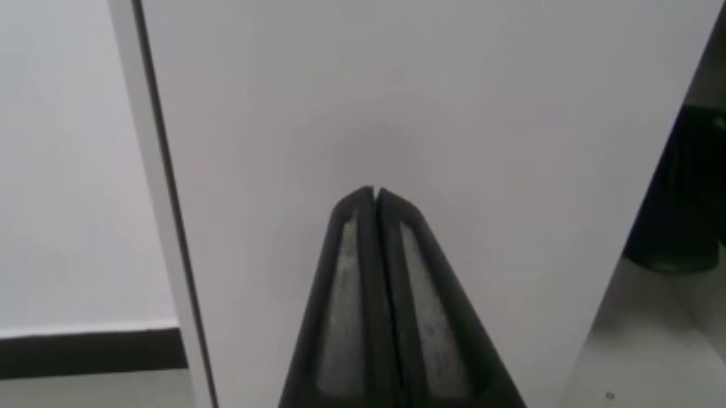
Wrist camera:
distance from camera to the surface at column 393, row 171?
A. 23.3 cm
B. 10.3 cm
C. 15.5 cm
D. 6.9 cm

A. 23.3 cm

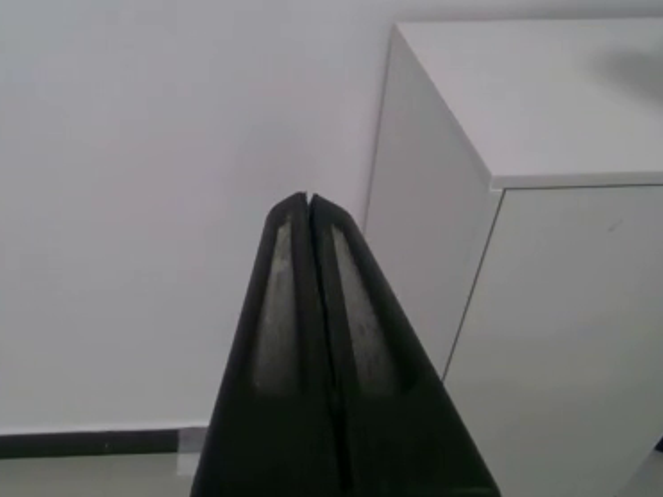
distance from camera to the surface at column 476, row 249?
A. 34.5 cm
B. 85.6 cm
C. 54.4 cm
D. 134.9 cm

A. 34.5 cm

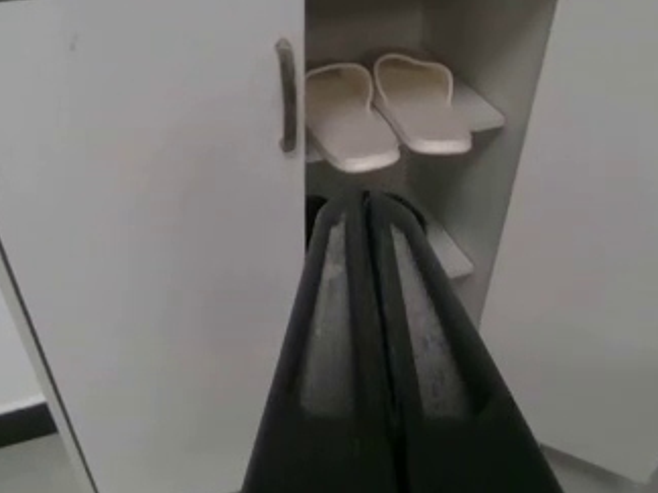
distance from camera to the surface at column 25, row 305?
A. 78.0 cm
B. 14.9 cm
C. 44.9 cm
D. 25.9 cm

C. 44.9 cm

